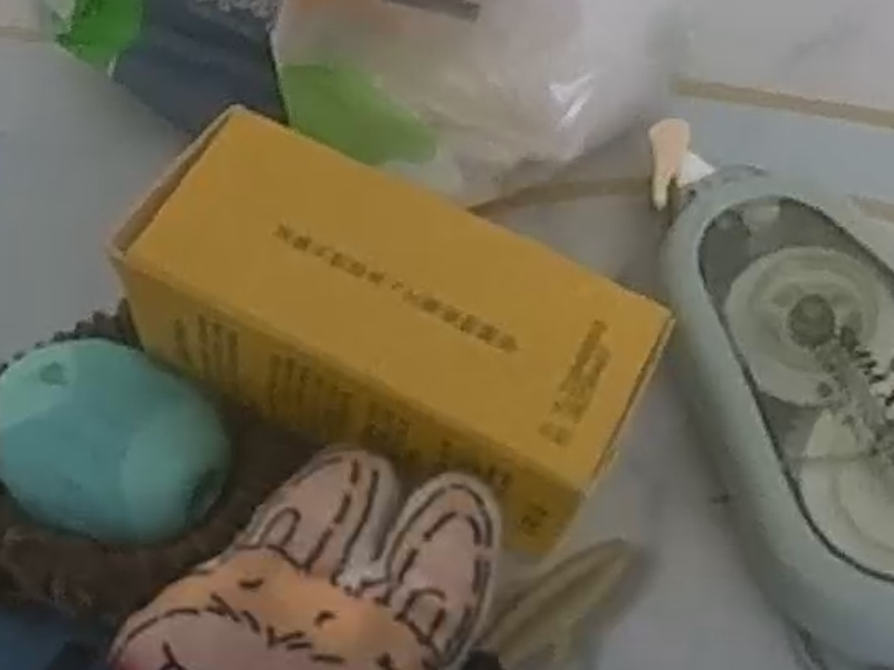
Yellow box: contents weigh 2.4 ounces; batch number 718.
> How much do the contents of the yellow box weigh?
The contents of the yellow box weigh 2.4 ounces.
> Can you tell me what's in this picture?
A yellow box with dark printing lies on a pale surface among a teal rounded object, a pale green device with a clear window, a flat cartoon figure with long ears, and some plastic packaging.
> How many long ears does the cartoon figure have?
Two ears.
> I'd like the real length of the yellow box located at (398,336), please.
2.9 in
